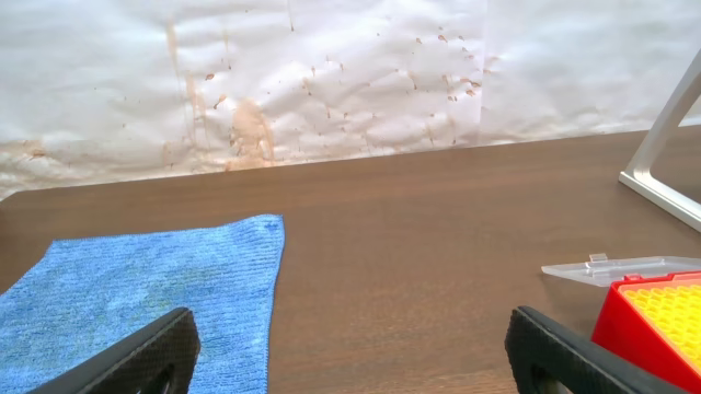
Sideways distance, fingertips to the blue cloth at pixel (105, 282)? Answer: Left: 274 mm.
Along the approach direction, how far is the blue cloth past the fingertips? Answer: About 215 mm.
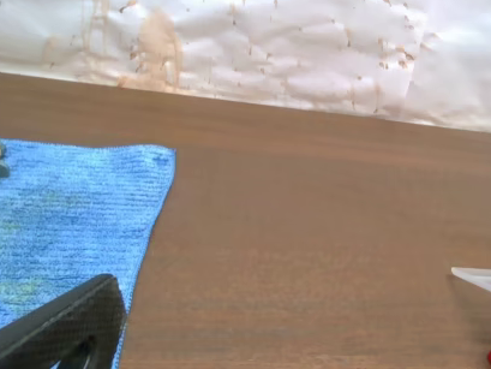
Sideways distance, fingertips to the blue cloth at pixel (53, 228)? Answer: Left: 218 mm.
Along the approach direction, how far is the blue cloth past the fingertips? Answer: About 176 mm.
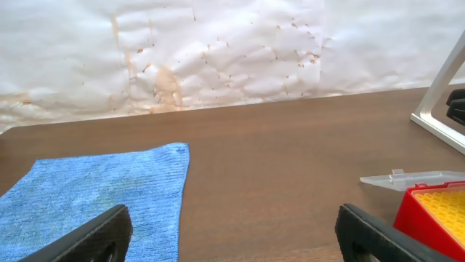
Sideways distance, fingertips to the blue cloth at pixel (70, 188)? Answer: Left: 275 mm.
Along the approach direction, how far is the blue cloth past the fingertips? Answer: About 216 mm.
